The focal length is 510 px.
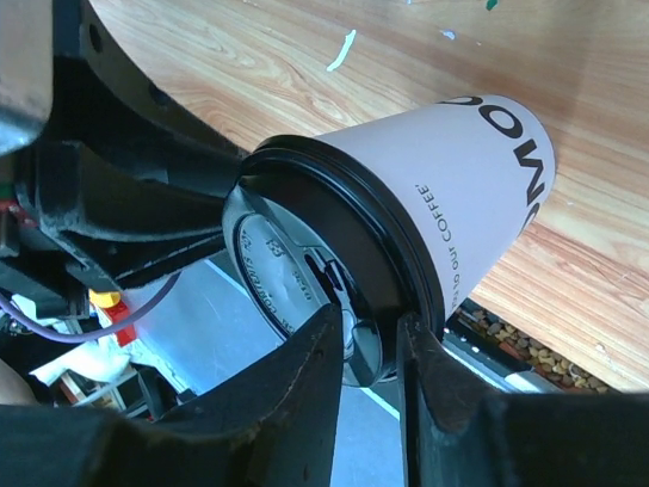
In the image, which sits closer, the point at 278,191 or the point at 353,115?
the point at 278,191

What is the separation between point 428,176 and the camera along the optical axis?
16.2cm

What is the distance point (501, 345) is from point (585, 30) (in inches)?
7.46

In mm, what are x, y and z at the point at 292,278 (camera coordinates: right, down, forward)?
(-10, 12, 171)

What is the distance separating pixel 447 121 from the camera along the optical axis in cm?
18.7

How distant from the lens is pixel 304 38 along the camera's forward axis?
0.966ft

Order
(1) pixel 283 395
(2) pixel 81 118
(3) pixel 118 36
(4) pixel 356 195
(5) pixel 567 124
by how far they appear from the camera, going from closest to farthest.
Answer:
1. (1) pixel 283 395
2. (4) pixel 356 195
3. (2) pixel 81 118
4. (5) pixel 567 124
5. (3) pixel 118 36

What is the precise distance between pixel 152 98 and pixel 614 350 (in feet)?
0.738

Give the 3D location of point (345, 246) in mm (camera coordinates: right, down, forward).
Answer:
(6, 1, 142)

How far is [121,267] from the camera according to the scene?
0.648 ft

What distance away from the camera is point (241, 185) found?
0.162 metres

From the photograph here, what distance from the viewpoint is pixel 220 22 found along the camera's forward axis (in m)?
0.348

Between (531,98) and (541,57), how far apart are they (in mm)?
17

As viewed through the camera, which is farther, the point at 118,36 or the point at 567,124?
the point at 118,36

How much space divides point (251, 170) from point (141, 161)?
5.4cm

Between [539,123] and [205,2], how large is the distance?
24.5cm

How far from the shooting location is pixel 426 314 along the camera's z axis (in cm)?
14.8

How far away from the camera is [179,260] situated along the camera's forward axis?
0.218 metres

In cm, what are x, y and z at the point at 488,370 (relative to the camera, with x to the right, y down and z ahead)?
(10.1, 7.8, 30.4)

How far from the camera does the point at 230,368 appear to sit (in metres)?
0.669

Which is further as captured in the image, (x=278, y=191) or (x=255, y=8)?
(x=255, y=8)

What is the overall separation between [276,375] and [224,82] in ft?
1.054

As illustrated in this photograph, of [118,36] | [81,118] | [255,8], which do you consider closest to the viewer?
[81,118]
